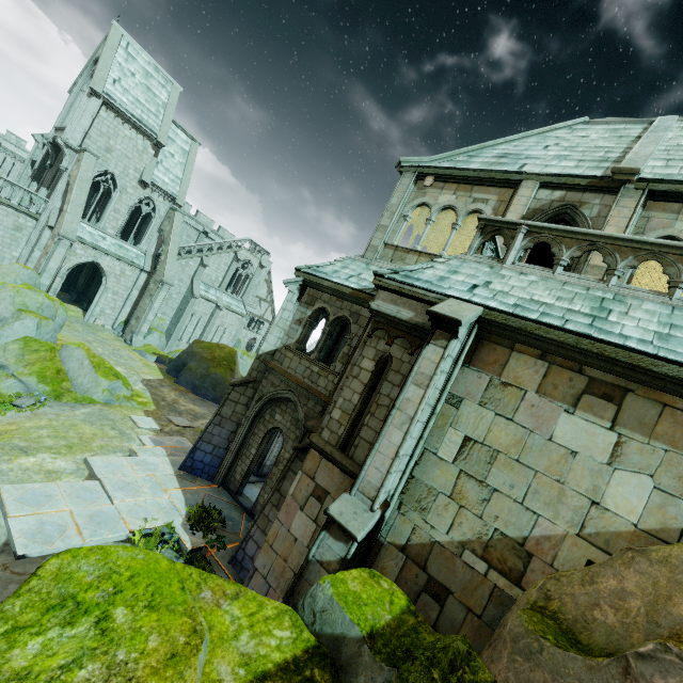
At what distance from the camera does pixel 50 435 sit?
36.7 feet

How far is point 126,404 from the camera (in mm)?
16281

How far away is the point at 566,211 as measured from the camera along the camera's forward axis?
389 inches

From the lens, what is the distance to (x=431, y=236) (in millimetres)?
15914

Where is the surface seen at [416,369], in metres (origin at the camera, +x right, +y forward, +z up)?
(1.48, 6.72, -0.56)

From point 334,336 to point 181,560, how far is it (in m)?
9.58

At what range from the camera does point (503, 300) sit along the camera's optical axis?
22.6ft

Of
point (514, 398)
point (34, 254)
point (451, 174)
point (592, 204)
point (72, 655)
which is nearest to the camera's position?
point (72, 655)

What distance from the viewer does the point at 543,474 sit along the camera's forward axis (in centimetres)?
585

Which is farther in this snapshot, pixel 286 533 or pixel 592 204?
pixel 592 204

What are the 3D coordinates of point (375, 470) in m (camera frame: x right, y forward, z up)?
(0.65, 6.58, -2.48)

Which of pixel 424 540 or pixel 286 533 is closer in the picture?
pixel 424 540

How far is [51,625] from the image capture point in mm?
2283

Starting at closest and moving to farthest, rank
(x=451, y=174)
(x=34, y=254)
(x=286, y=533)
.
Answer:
1. (x=286, y=533)
2. (x=451, y=174)
3. (x=34, y=254)

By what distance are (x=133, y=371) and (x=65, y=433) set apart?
1050 cm

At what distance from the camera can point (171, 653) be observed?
7.58ft

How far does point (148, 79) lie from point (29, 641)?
118ft

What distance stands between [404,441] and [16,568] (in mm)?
7958

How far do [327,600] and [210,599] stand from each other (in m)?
1.05

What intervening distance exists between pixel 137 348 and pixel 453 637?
95.8 feet

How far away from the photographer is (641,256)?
6.79 metres

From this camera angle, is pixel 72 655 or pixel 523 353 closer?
pixel 72 655

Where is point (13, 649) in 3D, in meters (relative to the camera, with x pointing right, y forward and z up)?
(-2.03, 2.12, -1.91)
